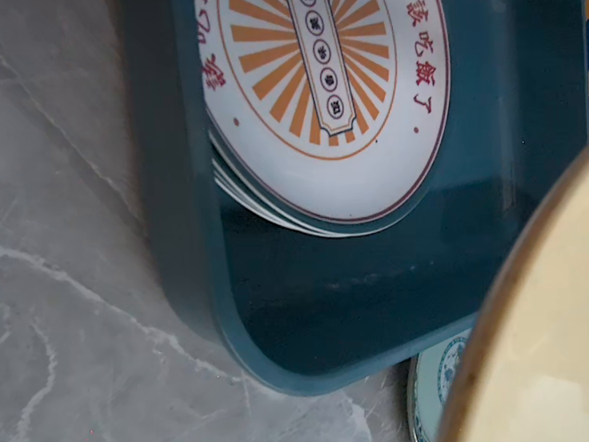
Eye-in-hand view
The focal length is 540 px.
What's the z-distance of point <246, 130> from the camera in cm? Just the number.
24.4

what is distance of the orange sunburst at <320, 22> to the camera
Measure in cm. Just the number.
27.5

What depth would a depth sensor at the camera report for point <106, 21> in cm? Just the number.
24.2

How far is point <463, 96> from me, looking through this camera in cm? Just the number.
39.9

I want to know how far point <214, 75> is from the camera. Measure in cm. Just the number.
23.5

